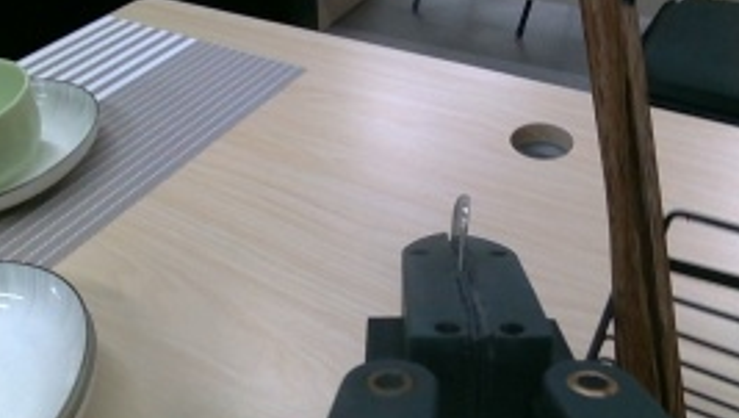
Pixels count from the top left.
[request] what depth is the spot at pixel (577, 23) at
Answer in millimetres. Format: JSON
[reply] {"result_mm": 1999}
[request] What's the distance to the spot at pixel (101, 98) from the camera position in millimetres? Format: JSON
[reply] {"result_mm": 592}
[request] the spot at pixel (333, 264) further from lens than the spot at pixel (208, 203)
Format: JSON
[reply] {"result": false}
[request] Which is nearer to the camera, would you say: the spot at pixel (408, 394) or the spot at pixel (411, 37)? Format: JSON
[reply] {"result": "spot at pixel (408, 394)"}
